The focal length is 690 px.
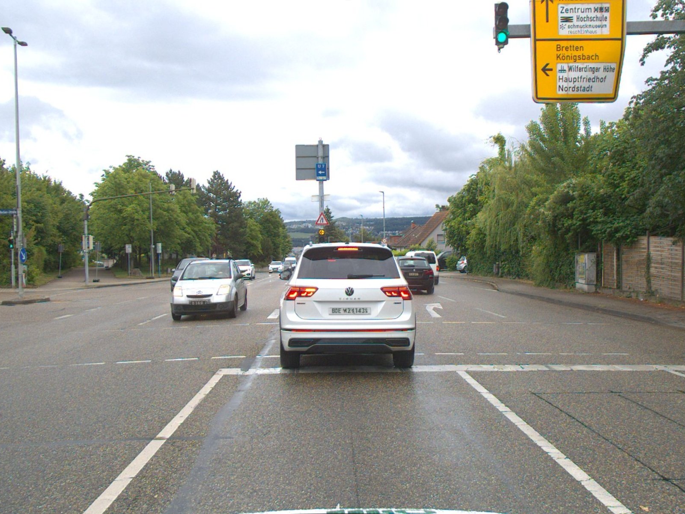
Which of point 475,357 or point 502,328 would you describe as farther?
point 502,328

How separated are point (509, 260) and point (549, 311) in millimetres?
25374

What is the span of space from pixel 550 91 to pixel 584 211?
11.5 metres

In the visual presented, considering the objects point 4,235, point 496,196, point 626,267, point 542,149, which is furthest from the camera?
point 4,235

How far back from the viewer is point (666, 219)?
20.5 meters

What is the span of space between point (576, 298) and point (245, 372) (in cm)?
1667

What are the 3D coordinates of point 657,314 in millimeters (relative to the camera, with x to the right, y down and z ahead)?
(7954, 1377, 17414)

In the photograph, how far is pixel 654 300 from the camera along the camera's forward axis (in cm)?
2133

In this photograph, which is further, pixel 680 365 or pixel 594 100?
pixel 594 100

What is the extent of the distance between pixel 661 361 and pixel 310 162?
32.2 metres

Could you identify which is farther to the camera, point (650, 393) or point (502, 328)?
point (502, 328)

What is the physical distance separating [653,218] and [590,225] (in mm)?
5382

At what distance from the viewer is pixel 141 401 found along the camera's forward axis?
751 centimetres

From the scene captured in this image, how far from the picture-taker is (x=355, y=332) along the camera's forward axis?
852 cm

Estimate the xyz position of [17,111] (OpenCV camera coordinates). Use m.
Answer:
(-13.21, -5.63, 28.16)

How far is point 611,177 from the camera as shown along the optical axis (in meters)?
23.5

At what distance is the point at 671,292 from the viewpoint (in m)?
20.8

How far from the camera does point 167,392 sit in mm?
7802

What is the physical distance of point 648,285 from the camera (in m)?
21.9

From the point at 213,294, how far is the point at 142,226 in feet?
155

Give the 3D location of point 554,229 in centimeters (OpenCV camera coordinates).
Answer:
(825, -103, 2686)

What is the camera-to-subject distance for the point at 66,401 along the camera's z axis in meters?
7.48

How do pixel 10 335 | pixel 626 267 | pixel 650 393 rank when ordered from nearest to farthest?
pixel 650 393, pixel 10 335, pixel 626 267
